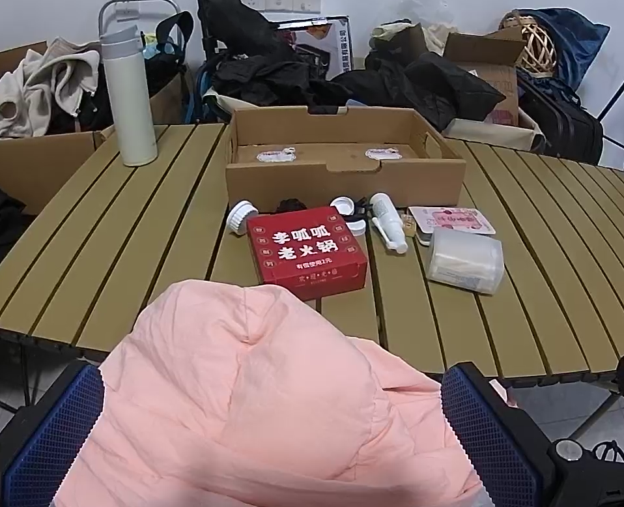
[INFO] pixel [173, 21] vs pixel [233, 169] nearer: pixel [233, 169]
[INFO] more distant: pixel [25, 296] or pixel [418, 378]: pixel [25, 296]
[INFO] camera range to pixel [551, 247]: 490 millimetres
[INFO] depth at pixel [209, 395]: 250 millimetres
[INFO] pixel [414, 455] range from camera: 225 millimetres
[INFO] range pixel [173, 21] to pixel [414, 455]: 1061 millimetres
